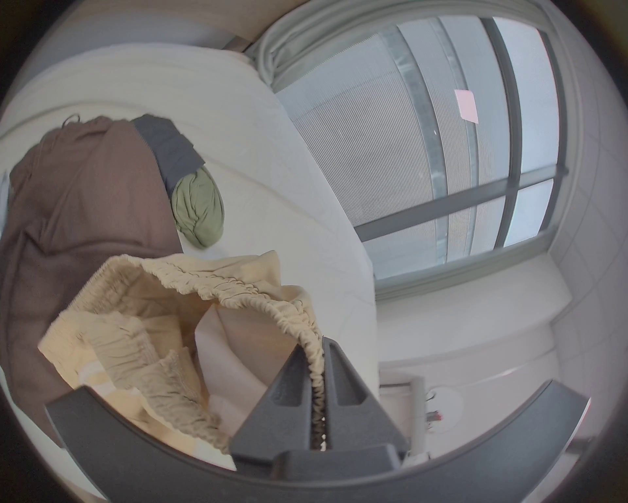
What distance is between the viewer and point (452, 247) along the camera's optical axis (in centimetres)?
149.8

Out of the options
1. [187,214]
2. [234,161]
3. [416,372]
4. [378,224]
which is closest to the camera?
[187,214]

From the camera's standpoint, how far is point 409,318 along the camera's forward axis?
184.2cm

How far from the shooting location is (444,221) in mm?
1293

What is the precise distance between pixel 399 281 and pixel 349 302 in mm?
1224

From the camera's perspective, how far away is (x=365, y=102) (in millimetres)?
797

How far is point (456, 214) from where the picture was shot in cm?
121.6

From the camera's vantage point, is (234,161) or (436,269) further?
(436,269)

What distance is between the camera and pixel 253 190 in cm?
41.0

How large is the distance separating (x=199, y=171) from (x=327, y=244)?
0.59m

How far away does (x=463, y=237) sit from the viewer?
1385 millimetres

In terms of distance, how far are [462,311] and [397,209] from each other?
4.813 feet

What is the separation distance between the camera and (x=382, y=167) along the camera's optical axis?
112.2 cm

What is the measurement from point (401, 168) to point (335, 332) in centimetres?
119.6

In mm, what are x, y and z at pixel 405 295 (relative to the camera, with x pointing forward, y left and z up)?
(1903, -1134, -529)

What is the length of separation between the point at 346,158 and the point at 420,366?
2.77 m

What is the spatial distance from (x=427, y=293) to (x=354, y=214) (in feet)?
4.64

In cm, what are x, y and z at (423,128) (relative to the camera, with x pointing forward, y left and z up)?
(85.2, -73.7, 82.7)

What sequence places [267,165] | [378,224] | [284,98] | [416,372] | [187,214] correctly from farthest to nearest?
[416,372] → [378,224] → [284,98] → [267,165] → [187,214]

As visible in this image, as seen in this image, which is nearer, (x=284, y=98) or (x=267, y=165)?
(x=267, y=165)

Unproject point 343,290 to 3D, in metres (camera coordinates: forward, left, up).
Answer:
(0.785, -0.140, -0.180)

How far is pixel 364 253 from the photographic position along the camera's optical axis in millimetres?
1531

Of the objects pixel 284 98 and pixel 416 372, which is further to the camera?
pixel 416 372
